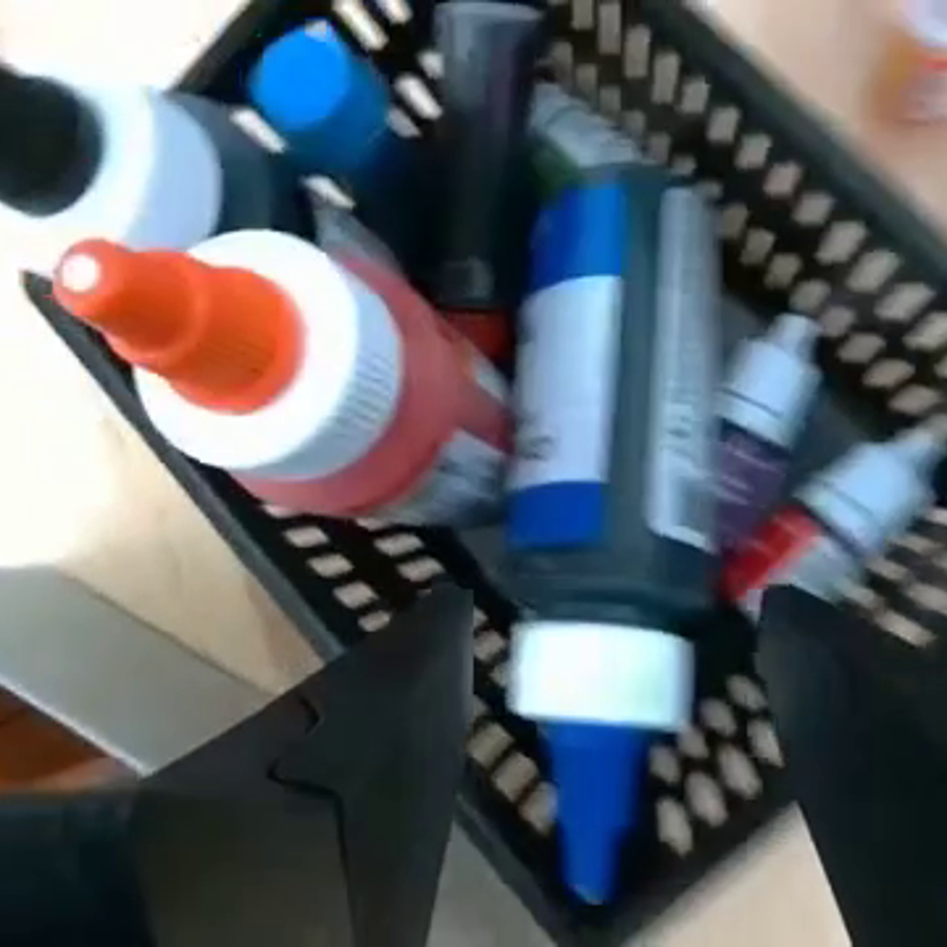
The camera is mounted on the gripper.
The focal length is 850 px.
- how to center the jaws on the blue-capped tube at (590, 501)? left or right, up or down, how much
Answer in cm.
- Left: 0 cm, then up: 1 cm.
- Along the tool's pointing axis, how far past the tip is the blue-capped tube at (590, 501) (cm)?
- 2 cm.
